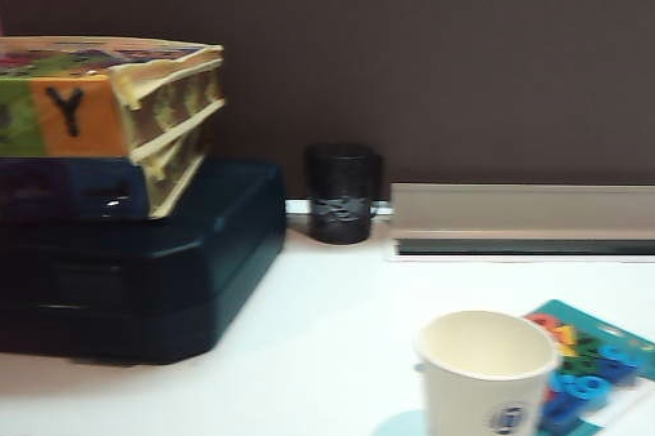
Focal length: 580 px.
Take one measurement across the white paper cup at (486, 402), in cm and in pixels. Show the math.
True size ≈ 6.0 cm
Edge pixels: (428, 410), (543, 395)
Size in pixels = sqrt((543 - 428)^2 + (410 - 395)^2) = 116 px
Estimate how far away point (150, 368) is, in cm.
42.6
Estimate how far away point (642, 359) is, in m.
0.457
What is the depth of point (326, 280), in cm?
57.2
